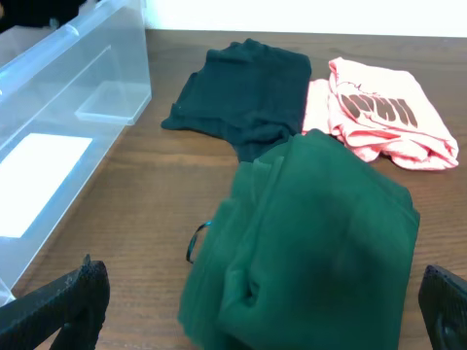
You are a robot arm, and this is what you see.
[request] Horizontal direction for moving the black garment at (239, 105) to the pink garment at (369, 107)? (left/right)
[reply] Right.
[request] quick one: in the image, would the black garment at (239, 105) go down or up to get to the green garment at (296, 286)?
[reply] Down.
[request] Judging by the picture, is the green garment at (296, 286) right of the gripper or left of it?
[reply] Right.
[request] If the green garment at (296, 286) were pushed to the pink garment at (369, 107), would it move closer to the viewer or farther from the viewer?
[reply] Farther.
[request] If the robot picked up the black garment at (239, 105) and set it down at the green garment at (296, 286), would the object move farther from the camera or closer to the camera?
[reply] Closer.
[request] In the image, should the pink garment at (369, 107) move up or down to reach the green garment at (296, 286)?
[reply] Down.
